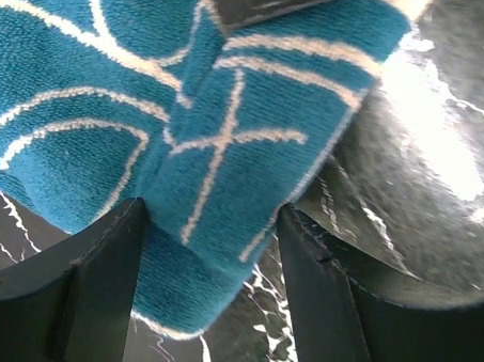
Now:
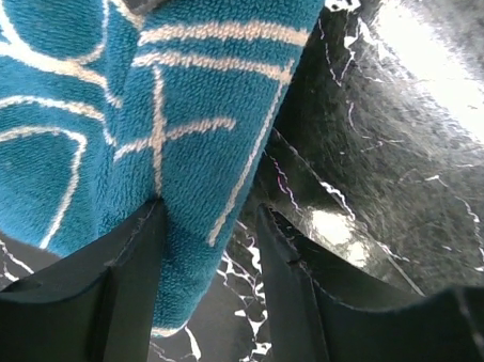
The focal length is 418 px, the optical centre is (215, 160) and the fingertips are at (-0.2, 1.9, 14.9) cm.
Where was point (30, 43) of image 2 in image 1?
[117, 38]
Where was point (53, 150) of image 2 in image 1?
[112, 145]
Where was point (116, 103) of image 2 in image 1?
[187, 103]
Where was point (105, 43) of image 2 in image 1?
[189, 47]
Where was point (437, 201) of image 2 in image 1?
[474, 241]
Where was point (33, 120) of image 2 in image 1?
[99, 113]
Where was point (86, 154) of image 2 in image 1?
[143, 152]
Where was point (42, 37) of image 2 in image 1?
[130, 35]
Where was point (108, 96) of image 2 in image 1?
[180, 97]
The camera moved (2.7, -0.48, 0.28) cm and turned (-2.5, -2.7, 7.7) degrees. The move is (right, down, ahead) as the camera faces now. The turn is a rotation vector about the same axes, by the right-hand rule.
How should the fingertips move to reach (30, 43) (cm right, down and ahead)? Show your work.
In image 1: (117, 38)
Lens distortion: small
Corrected for the turn = (117, 38) rotated by (2.5, 2.7, -7.7) degrees = (120, 32)
Disparity in x = 120 - 30 = 90 px
Pixels from centre = 120 - 215 = -95 px
Depth = (focal length * move right - pixels from centre * move ahead) / disparity = (418 * 2.7 - (-95) * 0.28) / 90 = (1128.6 - (-26.6)) / 90 = 1155.2 / 90 = 12.8 cm
Right of the camera = (x - centre x) * depth / focal length = (30 - 215) * 12.8 / 418 = -5.7 cm
Down from the camera = (y - centre y) * depth / focal length = (43 - 160) * 12.8 / 418 = -3.6 cm
Offset = (right, down, depth) - fingertips = (-5.7, -3.6, 12.8) - (-0.2, 1.9, 14.9) = (-5.5, -5.5, -2.1) cm
Would closing now pinch that exact spot? no
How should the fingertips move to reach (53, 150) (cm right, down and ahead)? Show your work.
In image 1: (112, 145)
Lens distortion: small
Corrected for the turn = (112, 145) rotated by (2.5, 2.7, -7.7) degrees = (130, 140)
Disparity in x = 130 - 53 = 77 px
Pixels from centre = 130 - 215 = -85 px
Depth = (focal length * move right - pixels from centre * move ahead) / disparity = (418 * 2.7 - (-85) * 0.28) / 77 = (1128.6 - (-23.8)) / 77 = 1152.4 / 77 = 15.0 cm
Right of the camera = (x - centre x) * depth / focal length = (53 - 215) * 15.0 / 418 = -5.8 cm
Down from the camera = (y - centre y) * depth / focal length = (150 - 160) * 15.0 / 418 = -0.4 cm
Offset = (right, down, depth) - fingertips = (-5.8, -0.4, 15.0) - (-0.2, 1.9, 14.9) = (-5.6, -2.3, 0.1) cm
Would closing now pinch that exact spot? no
